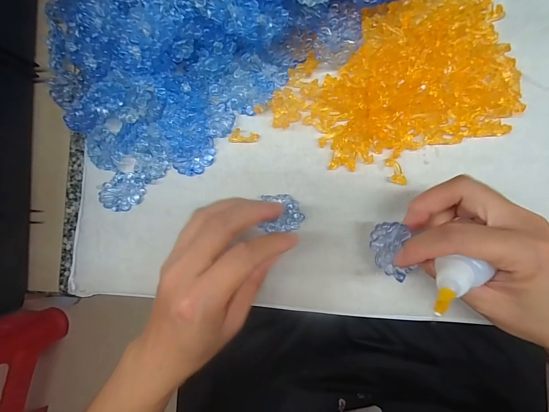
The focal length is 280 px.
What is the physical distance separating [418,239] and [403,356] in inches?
7.71

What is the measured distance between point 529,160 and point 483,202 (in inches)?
3.62

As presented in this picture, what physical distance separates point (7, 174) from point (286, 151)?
22.0cm

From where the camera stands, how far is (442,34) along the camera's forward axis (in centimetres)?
20.1

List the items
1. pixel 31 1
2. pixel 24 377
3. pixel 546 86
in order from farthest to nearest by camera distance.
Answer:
pixel 24 377 → pixel 31 1 → pixel 546 86

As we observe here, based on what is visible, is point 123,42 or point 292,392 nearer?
point 123,42

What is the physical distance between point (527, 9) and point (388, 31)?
0.108m

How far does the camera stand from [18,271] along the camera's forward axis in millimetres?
233

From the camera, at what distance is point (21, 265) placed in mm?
235

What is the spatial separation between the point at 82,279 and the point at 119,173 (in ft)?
0.309

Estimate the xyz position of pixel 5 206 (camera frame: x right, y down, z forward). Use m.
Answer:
(-0.209, 0.000, 0.220)

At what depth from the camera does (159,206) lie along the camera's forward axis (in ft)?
0.795

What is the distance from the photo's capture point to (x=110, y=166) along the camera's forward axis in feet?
0.782

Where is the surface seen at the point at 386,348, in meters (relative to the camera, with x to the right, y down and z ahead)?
(0.121, 0.154, 0.306)

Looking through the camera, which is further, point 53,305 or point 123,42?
point 53,305

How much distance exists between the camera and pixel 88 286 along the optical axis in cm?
23.8

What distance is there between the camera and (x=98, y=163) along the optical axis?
23.8 cm

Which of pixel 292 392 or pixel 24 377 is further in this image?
pixel 24 377

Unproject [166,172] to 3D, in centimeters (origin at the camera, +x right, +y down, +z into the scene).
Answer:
(-9.1, -2.8, 23.9)

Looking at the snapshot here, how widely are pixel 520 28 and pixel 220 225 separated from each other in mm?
268

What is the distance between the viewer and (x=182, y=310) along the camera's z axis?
15.0cm

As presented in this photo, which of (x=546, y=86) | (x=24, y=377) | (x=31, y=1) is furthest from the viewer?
(x=24, y=377)

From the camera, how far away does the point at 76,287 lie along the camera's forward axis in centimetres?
23.5
